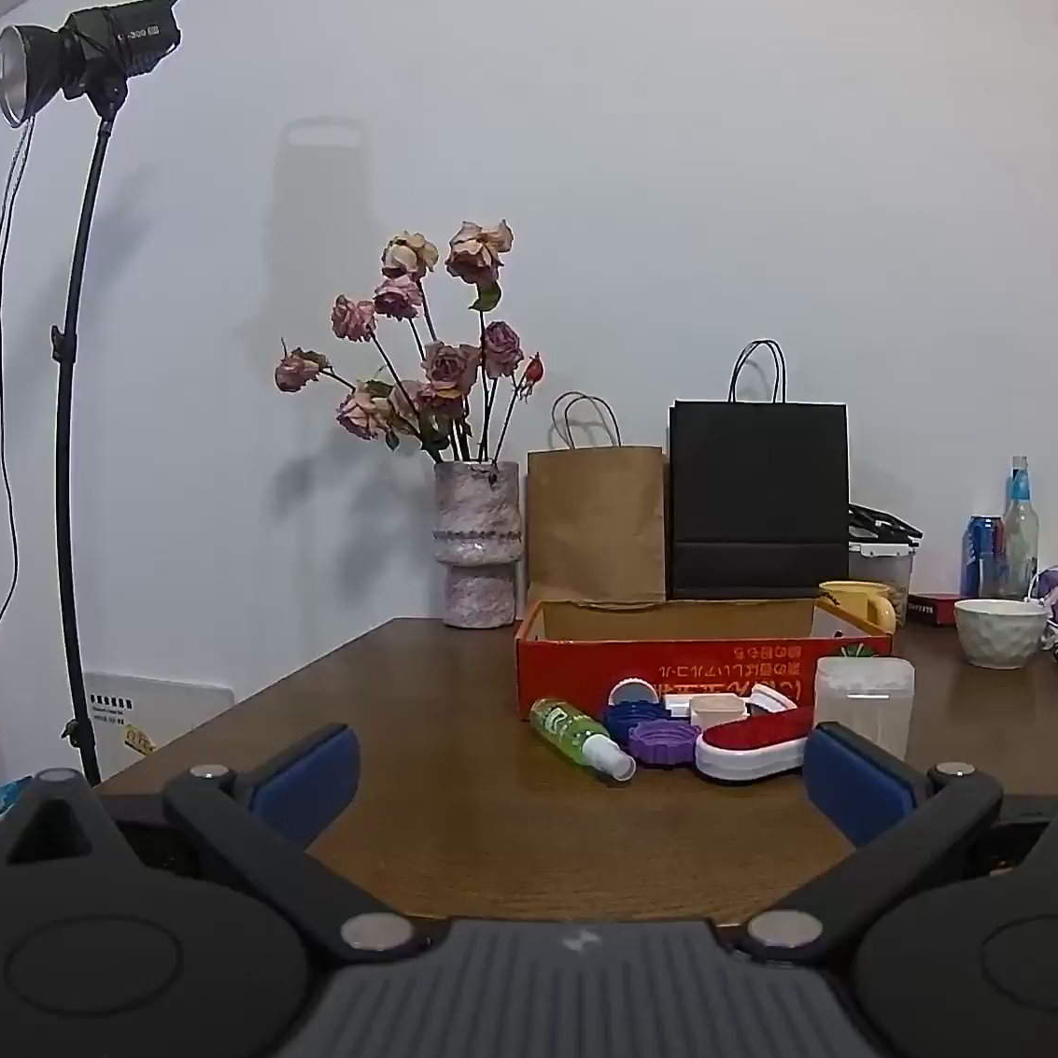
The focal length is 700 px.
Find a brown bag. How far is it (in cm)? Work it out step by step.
Location: (593, 531)
Endpoints: (526, 497), (663, 497)
Size in the image = 663 − 526 = 137 px
Actual size ≈ 20.8 cm
Distance = focal length × actual size ÷ size in the image = 700 × 20.8 ÷ 137 = 106.3 cm
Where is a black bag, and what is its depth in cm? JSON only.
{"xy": [760, 499], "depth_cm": 94.9}
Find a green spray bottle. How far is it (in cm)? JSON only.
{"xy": [577, 736], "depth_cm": 47.7}
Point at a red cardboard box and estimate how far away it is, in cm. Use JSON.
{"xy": [680, 671], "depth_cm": 56.9}
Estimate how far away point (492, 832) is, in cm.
38.0
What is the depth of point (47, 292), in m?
1.12
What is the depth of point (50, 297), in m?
1.12
